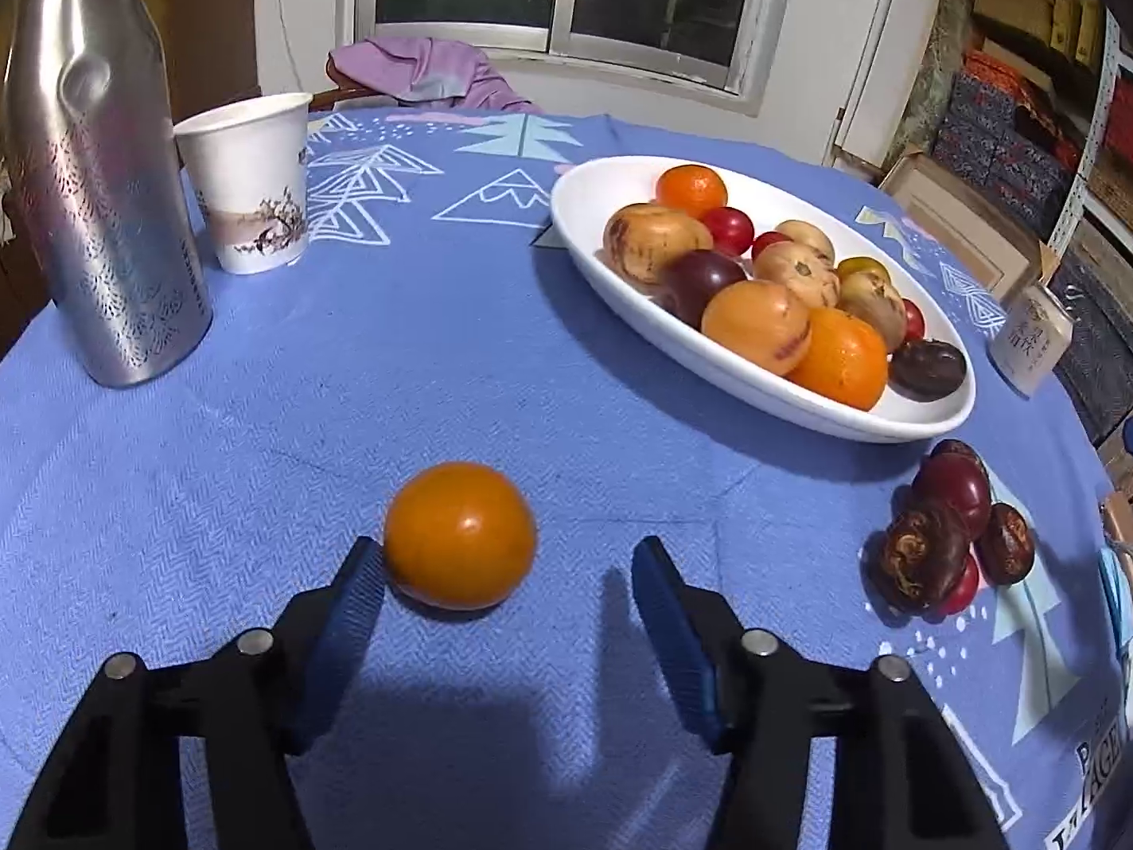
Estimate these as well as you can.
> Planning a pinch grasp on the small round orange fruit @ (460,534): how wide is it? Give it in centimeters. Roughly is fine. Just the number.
4
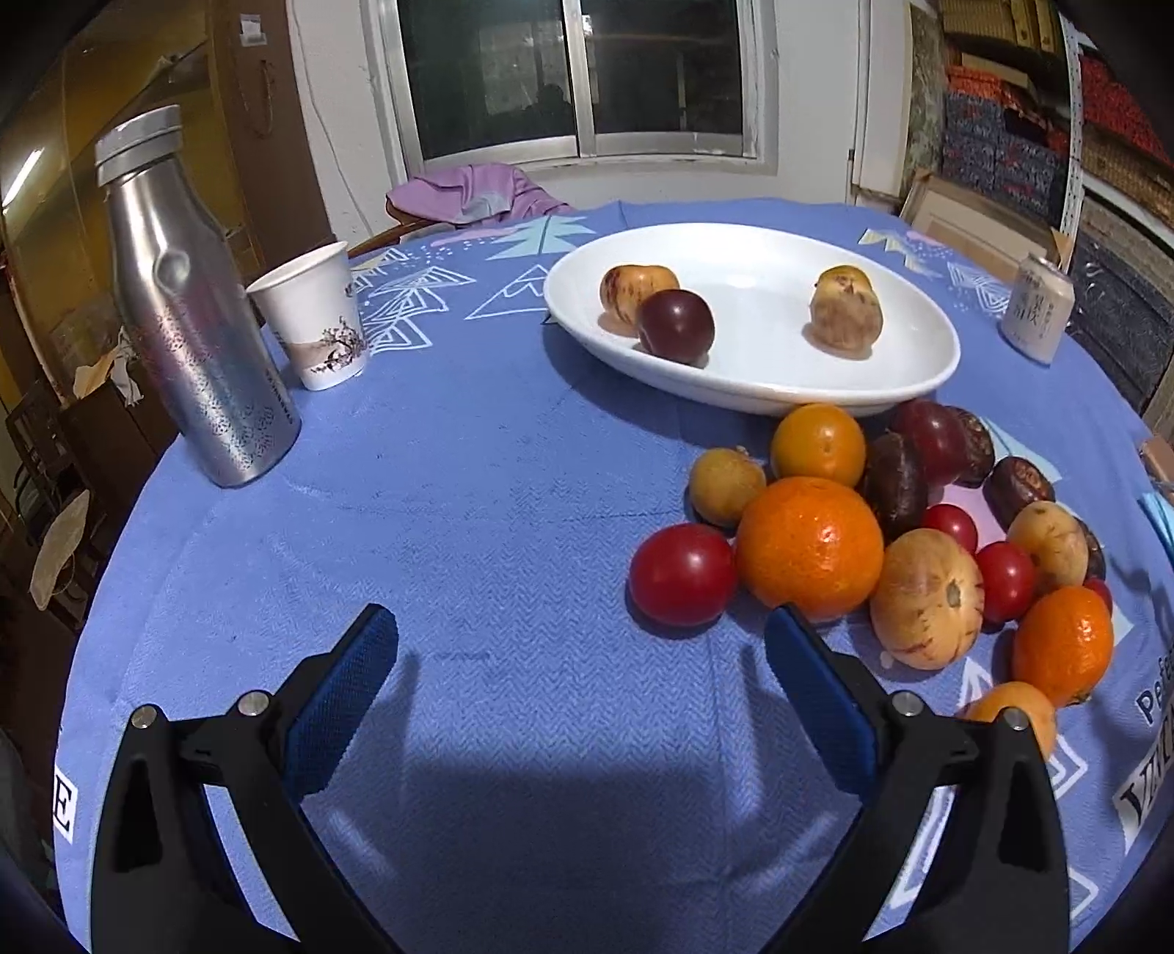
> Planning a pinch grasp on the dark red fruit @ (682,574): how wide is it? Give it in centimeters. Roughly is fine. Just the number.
3
